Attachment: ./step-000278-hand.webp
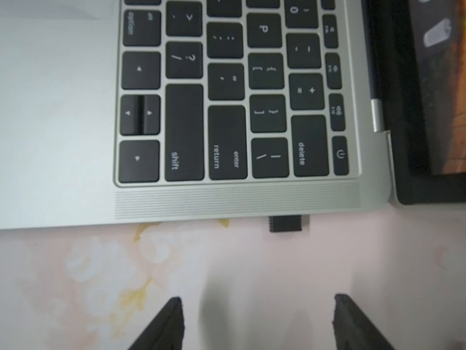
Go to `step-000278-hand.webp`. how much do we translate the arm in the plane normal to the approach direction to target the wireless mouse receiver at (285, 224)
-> 12 mm right, then 16 mm up.
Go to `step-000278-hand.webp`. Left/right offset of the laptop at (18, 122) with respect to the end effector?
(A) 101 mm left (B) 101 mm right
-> A
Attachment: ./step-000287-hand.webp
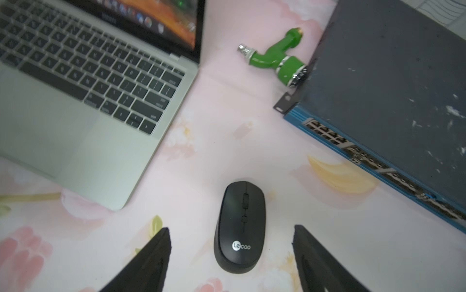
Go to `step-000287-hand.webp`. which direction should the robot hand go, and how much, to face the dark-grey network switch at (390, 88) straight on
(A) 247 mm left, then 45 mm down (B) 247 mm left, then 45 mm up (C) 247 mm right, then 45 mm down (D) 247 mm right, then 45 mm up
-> D
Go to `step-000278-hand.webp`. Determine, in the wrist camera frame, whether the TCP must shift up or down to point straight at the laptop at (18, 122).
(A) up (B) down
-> A
